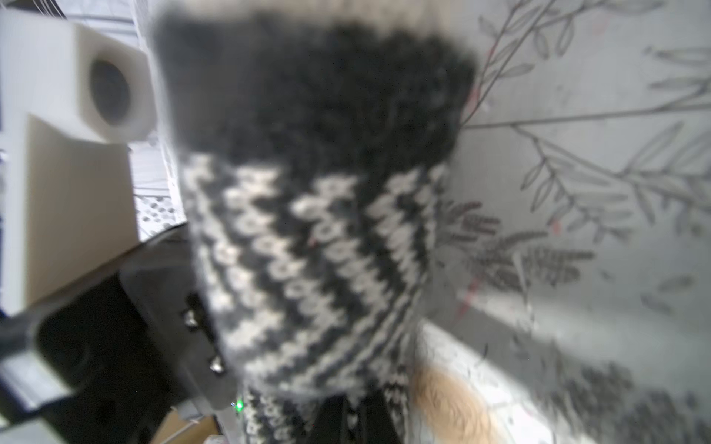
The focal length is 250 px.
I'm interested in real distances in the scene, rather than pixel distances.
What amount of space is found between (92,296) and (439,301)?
12.0 centimetres

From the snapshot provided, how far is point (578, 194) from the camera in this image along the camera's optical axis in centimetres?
6.3

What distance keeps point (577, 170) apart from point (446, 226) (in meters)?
0.038

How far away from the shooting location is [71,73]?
0.256 feet

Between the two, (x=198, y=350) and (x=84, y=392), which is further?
(x=198, y=350)

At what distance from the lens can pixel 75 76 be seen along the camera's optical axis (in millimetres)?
79

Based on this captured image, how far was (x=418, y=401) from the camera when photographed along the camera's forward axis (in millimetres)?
120

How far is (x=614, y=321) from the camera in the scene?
0.207ft

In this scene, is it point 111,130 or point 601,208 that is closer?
point 601,208

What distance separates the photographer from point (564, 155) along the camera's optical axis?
6.3 centimetres

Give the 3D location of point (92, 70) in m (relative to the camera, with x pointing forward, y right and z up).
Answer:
(0.084, -0.087, 0.048)

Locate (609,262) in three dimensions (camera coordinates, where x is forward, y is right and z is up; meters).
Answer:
(0.061, 0.064, -0.009)

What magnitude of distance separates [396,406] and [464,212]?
0.072 m

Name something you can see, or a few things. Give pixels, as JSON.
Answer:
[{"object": "scarf", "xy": [308, 230]}]

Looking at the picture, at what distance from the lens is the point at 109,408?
0.264 feet

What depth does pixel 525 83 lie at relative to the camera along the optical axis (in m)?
0.066

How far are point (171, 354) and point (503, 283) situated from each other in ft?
0.409
